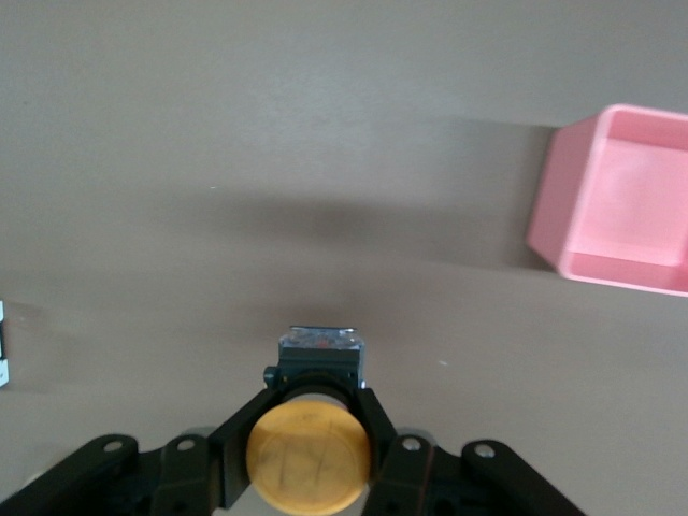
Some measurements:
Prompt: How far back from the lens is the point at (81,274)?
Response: 33.1 centimeters

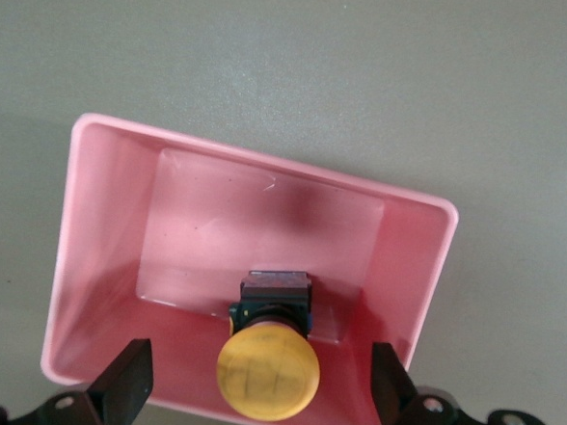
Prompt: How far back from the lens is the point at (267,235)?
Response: 20.9 centimeters

